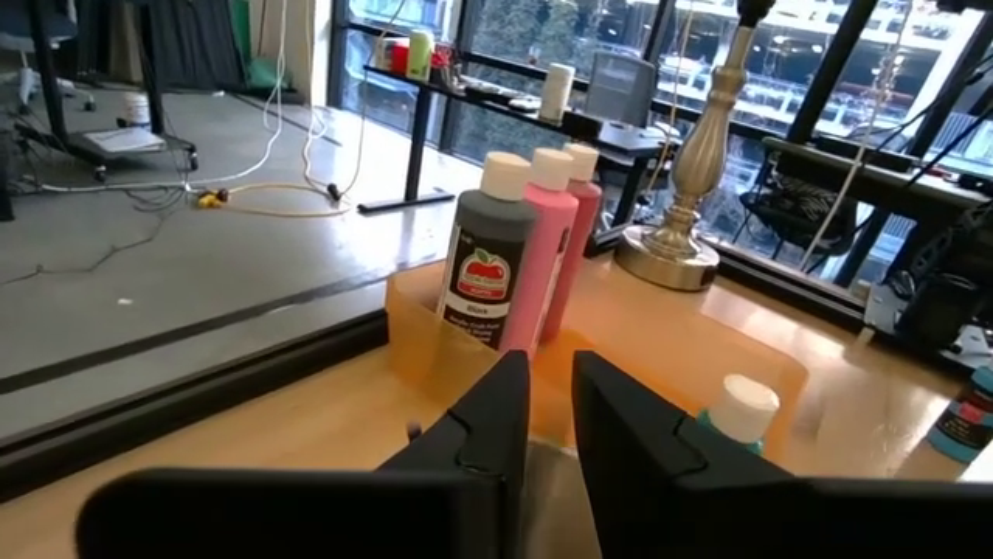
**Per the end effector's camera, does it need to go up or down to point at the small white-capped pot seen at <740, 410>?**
down

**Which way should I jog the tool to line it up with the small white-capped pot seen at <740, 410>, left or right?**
right

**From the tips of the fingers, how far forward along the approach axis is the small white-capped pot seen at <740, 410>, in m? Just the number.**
0.105

